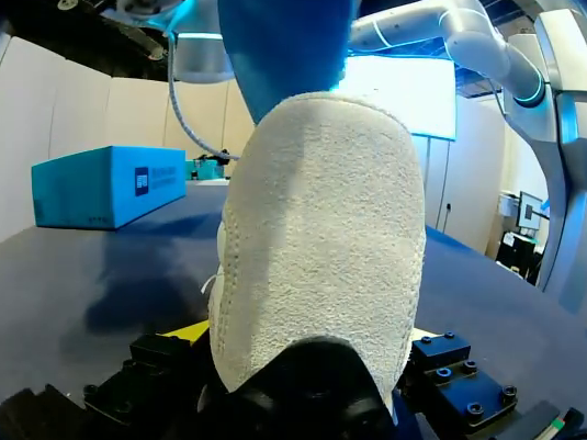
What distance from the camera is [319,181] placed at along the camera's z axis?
7.6 centimetres

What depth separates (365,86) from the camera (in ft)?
4.97

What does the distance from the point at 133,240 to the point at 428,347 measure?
35.2 cm

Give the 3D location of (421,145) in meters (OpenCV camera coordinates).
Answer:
(1.140, -0.689, 1.781)

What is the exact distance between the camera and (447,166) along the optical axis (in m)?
1.99

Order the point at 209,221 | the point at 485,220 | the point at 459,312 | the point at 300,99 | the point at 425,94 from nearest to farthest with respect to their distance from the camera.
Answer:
the point at 300,99 → the point at 459,312 → the point at 209,221 → the point at 425,94 → the point at 485,220

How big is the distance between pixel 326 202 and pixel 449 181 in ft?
8.40

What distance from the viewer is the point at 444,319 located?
0.15m

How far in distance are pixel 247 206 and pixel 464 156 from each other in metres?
2.71

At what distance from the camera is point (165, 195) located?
510mm

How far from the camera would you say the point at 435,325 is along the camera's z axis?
148mm

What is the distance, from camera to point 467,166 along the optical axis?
6.383 feet

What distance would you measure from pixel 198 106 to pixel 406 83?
7.076ft

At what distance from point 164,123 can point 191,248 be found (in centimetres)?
283.2

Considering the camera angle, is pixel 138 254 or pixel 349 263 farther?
pixel 138 254

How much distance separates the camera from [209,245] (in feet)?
0.95

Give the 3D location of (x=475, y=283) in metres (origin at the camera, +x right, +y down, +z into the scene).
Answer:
(0.226, 0.075, 0.214)

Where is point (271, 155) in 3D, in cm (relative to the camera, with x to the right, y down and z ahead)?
(-0.8, -2.2, 7.8)

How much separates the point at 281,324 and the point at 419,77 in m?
1.84

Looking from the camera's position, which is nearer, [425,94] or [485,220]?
[425,94]

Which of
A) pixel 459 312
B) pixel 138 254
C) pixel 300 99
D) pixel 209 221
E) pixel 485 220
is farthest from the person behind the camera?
pixel 485 220

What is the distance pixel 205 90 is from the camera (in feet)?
7.35
